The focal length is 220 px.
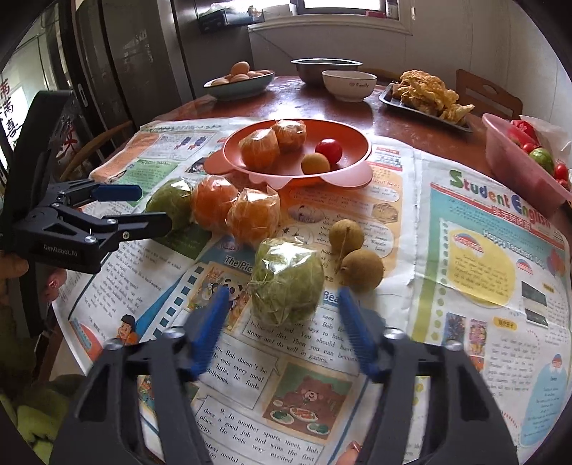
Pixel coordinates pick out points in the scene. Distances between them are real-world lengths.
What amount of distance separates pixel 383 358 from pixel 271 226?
0.105m

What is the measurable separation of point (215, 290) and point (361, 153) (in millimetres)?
183

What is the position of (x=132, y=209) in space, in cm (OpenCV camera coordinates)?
(-17.9, -3.3, 21.4)

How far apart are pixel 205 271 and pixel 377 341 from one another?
125 mm

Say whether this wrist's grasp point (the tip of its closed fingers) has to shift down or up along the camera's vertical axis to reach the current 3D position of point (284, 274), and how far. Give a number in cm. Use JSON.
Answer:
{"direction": "up", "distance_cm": 1.9}

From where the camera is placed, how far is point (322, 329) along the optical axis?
0.392 ft

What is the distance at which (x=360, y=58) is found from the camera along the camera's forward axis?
0.833 m

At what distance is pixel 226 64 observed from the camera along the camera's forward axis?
82.0cm

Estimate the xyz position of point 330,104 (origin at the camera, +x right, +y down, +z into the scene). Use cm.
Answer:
(9.2, -25.5, 36.1)

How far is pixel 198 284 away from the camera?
0.146 metres

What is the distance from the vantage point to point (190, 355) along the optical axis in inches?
2.57

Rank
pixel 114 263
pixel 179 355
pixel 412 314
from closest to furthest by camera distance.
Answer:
pixel 179 355 → pixel 412 314 → pixel 114 263

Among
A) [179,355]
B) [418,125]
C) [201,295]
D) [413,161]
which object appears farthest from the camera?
[418,125]

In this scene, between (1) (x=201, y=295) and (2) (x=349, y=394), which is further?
(1) (x=201, y=295)

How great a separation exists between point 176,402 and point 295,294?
7.1cm

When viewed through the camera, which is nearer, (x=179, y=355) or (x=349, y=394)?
(x=179, y=355)

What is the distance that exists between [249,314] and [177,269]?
7.1 centimetres

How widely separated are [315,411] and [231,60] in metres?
1.284

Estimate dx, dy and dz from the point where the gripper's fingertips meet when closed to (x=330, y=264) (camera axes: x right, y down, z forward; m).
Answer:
(0.031, -0.017, 0.018)

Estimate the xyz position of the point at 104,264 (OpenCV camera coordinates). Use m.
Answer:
(-0.180, 0.028, 0.165)

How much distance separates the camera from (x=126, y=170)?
0.287 m

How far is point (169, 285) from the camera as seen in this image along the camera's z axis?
0.147 metres

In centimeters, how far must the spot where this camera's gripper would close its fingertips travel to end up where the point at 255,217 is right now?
5.3

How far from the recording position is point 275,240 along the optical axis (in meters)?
0.120

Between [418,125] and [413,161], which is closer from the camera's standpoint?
[413,161]

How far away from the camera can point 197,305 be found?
13.6 centimetres

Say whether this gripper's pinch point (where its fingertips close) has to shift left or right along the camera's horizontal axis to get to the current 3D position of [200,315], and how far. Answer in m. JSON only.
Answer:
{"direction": "left", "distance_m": 0.037}
